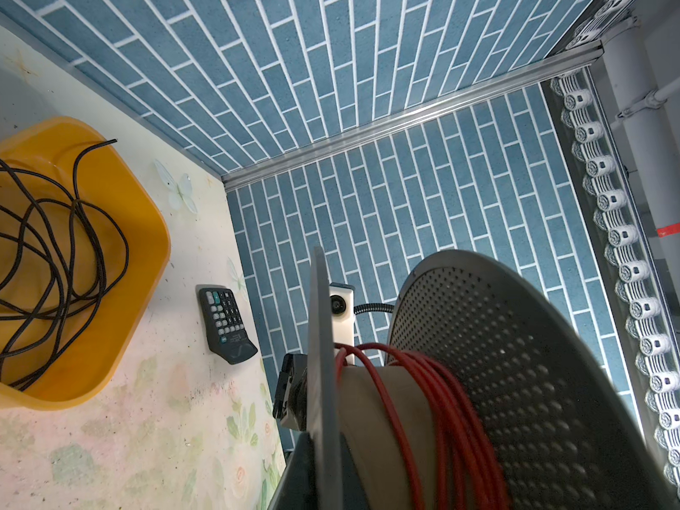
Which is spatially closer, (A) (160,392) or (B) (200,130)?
(A) (160,392)

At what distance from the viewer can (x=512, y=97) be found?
77.3 centimetres

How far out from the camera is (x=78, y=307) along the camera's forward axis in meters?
0.280

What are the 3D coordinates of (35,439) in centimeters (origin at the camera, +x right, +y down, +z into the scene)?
(-25.9, 14.5, 21.3)

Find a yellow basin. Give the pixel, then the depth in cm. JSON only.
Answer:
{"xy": [143, 283], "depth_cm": 31.4}

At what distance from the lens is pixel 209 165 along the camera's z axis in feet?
2.413

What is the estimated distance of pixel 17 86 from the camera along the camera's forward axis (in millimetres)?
290

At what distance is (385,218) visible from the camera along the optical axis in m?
0.775

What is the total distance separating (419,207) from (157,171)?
0.594 meters

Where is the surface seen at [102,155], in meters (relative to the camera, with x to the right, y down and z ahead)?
(-0.263, -0.102, 0.306)

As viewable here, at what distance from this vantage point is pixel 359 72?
589mm

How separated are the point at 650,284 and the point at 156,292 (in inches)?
40.02

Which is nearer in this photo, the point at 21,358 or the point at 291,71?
the point at 21,358

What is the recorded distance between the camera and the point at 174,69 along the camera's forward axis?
1.471ft

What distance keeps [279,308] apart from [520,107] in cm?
77.6

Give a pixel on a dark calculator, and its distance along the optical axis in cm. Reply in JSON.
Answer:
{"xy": [226, 324], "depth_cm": 53.4}

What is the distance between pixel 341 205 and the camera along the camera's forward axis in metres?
0.791

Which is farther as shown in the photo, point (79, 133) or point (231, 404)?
point (231, 404)

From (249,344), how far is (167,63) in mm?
475
